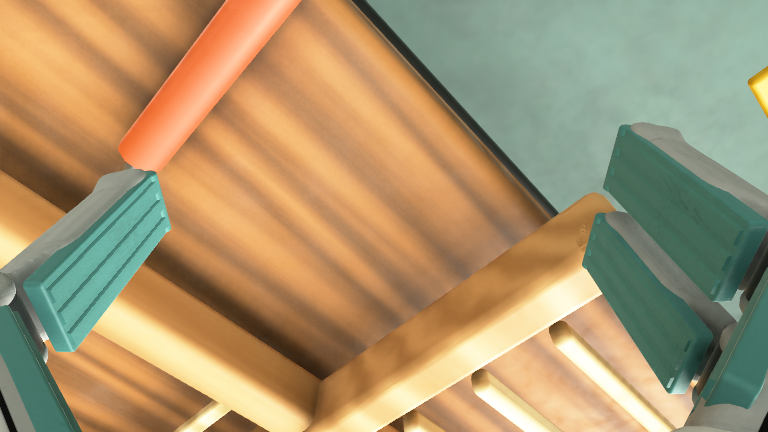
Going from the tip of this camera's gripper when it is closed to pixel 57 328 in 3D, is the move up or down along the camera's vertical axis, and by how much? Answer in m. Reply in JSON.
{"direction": "down", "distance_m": 0.026}

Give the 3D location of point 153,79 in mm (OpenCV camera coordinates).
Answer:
(-138, -82, 281)

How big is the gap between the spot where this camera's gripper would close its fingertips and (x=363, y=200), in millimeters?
192

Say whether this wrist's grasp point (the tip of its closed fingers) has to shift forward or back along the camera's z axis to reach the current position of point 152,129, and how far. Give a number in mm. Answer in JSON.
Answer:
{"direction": "forward", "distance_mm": 138}

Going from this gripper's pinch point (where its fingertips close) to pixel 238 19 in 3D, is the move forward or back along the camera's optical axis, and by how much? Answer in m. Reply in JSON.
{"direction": "forward", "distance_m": 0.108}

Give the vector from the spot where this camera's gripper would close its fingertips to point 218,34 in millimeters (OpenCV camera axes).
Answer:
(-85, -89, 112)

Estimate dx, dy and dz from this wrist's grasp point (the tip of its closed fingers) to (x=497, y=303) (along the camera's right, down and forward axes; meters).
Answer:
(0.068, 0.057, 0.149)

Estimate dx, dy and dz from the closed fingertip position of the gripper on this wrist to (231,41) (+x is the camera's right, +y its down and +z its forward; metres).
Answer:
(-0.079, -0.086, 0.113)

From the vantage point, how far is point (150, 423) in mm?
448

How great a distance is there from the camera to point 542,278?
267mm

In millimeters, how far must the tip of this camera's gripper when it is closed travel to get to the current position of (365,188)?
188

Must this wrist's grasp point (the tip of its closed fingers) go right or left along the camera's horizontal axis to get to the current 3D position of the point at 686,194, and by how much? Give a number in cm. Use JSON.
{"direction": "right", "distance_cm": 6.1}

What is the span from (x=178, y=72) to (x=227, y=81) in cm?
2.6

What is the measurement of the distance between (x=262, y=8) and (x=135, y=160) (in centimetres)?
12.0

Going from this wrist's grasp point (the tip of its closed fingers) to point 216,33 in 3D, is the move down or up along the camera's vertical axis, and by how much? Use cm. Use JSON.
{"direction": "up", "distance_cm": 9.0}

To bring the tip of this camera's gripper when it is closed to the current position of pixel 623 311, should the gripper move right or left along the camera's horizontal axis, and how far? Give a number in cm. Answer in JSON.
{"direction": "right", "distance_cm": 6.0}

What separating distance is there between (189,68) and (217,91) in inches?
0.71

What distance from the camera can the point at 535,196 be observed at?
93.5cm

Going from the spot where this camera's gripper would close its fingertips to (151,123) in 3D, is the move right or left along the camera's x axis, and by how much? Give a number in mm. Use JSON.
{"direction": "left", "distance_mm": 132}

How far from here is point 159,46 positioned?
271mm
